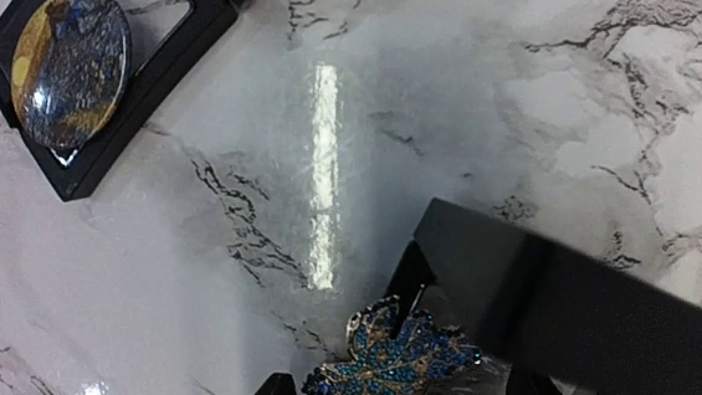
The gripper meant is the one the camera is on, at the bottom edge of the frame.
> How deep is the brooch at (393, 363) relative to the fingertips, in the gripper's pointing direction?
about 0.7cm
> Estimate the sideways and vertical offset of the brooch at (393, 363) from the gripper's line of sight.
right: 0.0cm, up: 0.4cm
